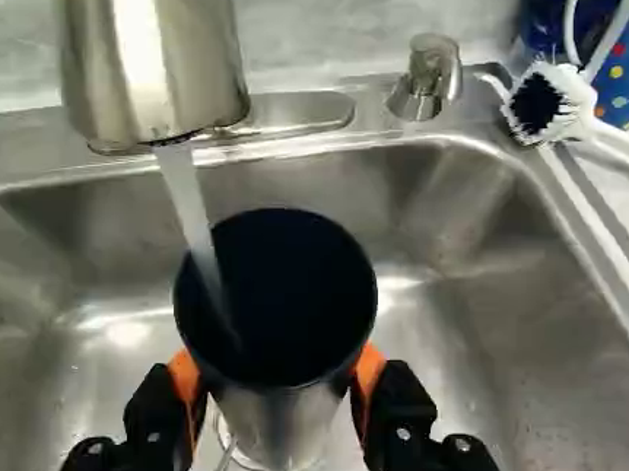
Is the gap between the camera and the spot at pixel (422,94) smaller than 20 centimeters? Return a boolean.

false

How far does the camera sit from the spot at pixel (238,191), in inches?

about 14.0 inches

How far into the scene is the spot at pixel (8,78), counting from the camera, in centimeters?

about 33.4 centimeters

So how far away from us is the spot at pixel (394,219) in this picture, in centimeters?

about 42.5 centimeters

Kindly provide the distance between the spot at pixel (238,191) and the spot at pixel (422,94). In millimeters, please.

about 200 millimeters

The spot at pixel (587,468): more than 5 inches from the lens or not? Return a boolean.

true

